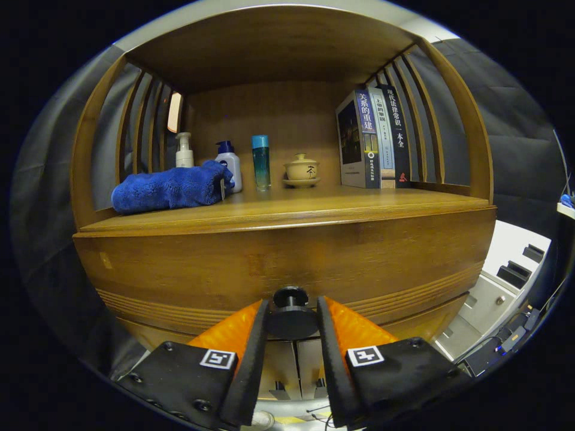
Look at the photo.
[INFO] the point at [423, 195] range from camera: 0.220 m
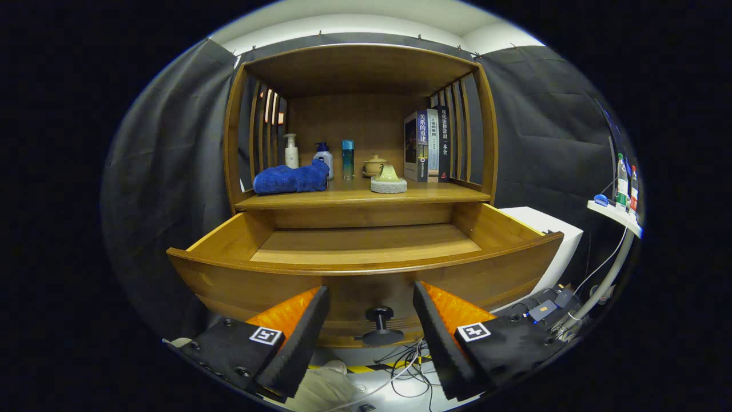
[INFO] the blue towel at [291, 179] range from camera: 0.374 m
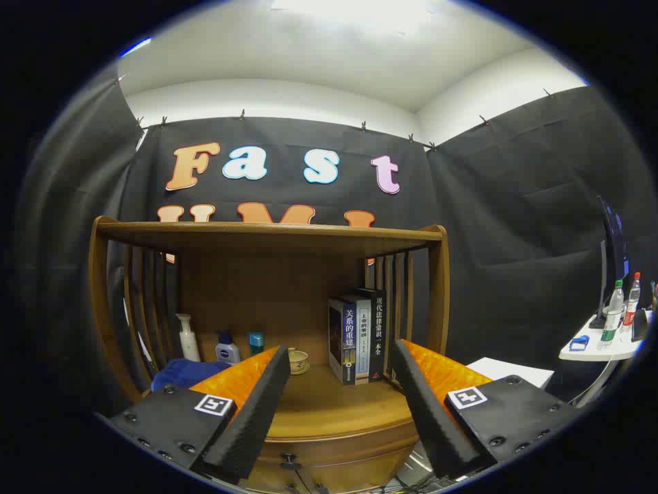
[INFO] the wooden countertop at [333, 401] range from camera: 0.376 m
